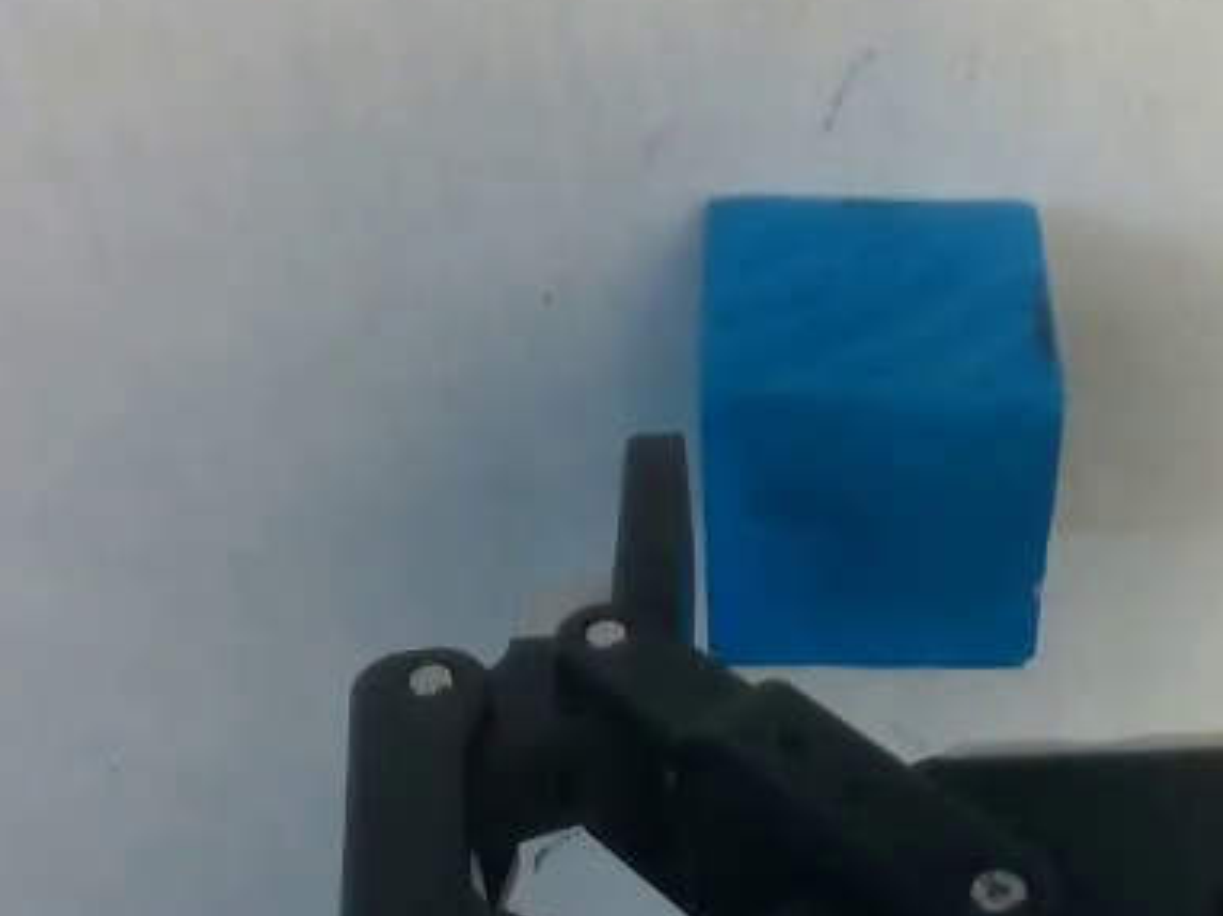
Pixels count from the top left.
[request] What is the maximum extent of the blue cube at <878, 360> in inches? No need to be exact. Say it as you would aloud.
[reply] three inches
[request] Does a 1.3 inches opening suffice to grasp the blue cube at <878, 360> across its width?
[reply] no
